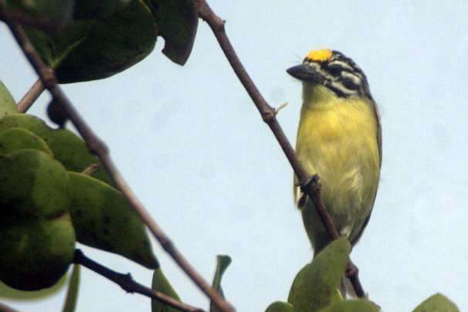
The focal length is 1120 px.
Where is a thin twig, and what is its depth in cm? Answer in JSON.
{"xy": [137, 204], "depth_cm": 38.5}
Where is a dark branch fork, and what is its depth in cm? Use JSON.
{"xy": [160, 296], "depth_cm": 45.9}
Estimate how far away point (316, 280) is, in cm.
47.9
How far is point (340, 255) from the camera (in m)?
0.465
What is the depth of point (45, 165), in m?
0.422
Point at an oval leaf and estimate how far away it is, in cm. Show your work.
Pixel: (108, 221)
Opposite edges: (69, 172), (154, 268)
Span in pixels = √((154 - 69)² + (268 - 172)²) = 128 px
Actual span ≈ 5.1 cm
Depth = focal length × actual span / span in pixels = 1120 × 5.1 / 128 = 44.6 cm
